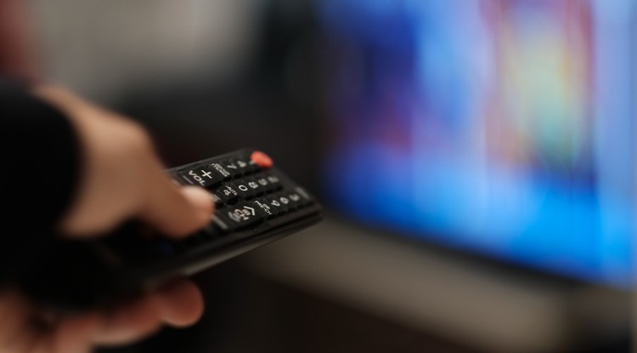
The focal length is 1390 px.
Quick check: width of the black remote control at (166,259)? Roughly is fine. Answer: I'd estimate 5 centimeters.
